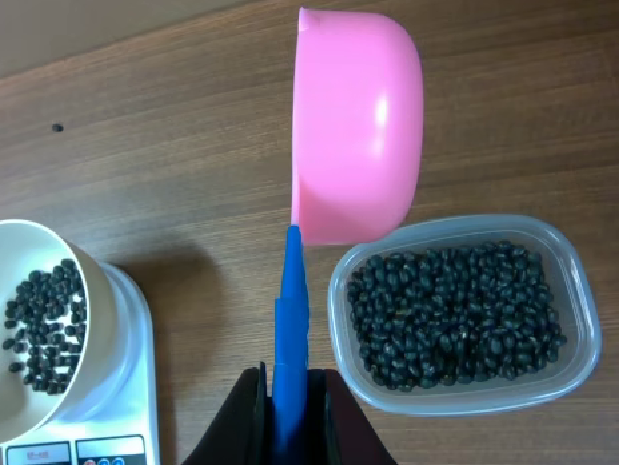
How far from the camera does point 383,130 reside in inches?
4.20

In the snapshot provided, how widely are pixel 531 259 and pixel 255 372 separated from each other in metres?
0.269

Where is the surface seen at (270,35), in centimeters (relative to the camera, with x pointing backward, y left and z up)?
(-44.3, 4.1, 20.3)

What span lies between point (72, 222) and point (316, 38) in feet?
1.380

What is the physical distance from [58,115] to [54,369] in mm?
284

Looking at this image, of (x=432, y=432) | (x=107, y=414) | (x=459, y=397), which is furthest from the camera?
(x=107, y=414)

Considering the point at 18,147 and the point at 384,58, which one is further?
the point at 18,147

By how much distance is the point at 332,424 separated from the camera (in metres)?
0.069

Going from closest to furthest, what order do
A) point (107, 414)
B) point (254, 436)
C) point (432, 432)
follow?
point (254, 436) → point (432, 432) → point (107, 414)

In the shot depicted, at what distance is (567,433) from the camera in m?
0.316

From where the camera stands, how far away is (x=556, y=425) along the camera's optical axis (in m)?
0.318

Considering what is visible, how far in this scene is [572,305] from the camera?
0.274m

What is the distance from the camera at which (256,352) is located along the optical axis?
0.375 meters

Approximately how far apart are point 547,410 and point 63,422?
392mm

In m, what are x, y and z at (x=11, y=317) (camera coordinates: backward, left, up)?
(-0.384, 0.274, -0.078)

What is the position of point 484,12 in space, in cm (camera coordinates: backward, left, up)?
(-39.9, -16.1, 20.1)

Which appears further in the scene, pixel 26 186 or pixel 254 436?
pixel 26 186

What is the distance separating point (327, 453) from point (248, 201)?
1.142 ft

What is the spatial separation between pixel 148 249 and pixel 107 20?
253mm

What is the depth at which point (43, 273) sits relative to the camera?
0.386 metres

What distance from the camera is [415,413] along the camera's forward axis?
0.894ft

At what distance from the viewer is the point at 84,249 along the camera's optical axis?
433mm

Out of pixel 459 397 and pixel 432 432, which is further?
pixel 432 432
